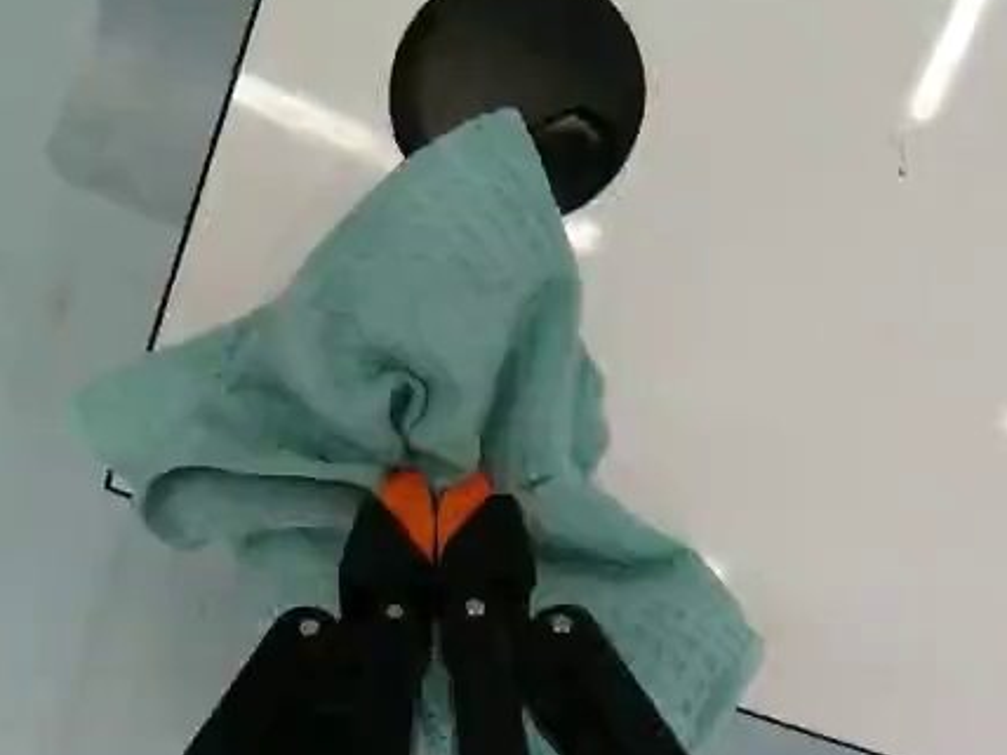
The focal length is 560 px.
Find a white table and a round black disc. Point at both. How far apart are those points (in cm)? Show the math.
White table: at (878, 410), depth ≈ 21.2 cm
Round black disc: at (481, 41), depth ≈ 19.8 cm
Difference in the image plane ≈ 20.1 cm
Depth difference = 21.2 − 19.8 = 1.4 cm
Straight-line distance = √(difference in the image plane² + depth difference²) = √(20.1² + 1.4²) = 20.1 cm
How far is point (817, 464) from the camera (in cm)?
21.5
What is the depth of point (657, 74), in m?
0.200
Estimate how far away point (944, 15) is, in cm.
19.6
